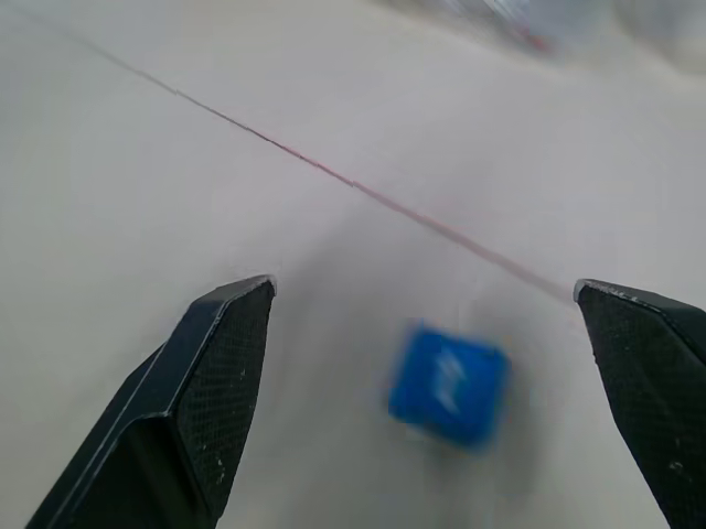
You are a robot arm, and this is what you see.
point [520, 262] z-depth: 15.0cm
point [467, 321] z-depth: 13.8cm
point [682, 396] camera distance: 6.6cm
point-to-point distance point [682, 396]–point [222, 295]: 7.8cm
point [179, 371] range from camera: 6.2cm
estimated 3D distance, point [179, 371] to point [204, 493]: 1.9cm
dist point [467, 321] to point [245, 421]: 8.2cm
